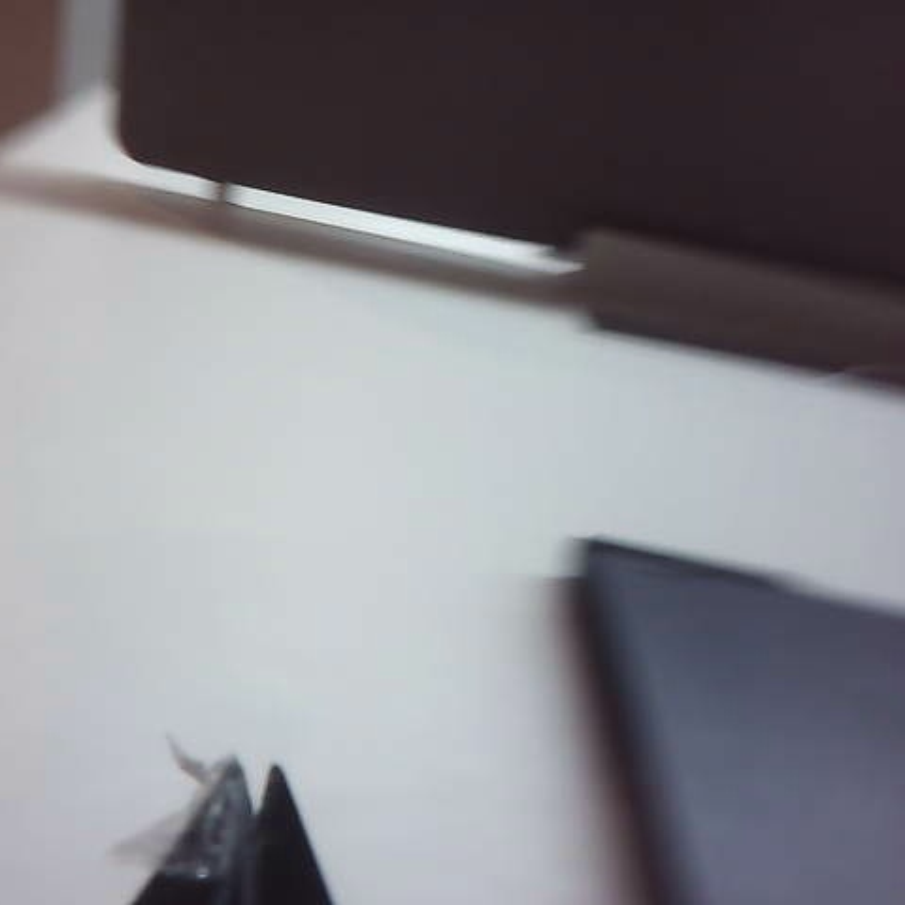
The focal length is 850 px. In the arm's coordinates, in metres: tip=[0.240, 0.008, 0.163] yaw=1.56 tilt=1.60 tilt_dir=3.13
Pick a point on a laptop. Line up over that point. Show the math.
Laptop: pixel (770, 717)
Spot straight below the gripper: below the picture
Gap right in the picture ≈ 0.197 m
Gap up in the picture ≈ 0.168 m
Picture right, in the arm's axes = (cos(yaw), sin(yaw)) = (cos(1.56), sin(1.56)) = (0.011, 1.000)
Picture up, in the arm's axes = (-sin(yaw), cos(yaw)) = (-1.000, 0.011)
Move = gap right · picture right + gap up · picture up = 0.197 · (0.011, 1.000) + 0.168 · (-1.000, 0.011) = (-0.166, 0.199) m
Goal = tip + move = (0.240, 0.008) + (-0.166, 0.199) = (0.074, 0.207) m
Distance to move = √((-0.166)² + 0.199²) = 0.259 m
Lined up before the move (within 0.02 m)? 0.259 ≥ 0.02, so no
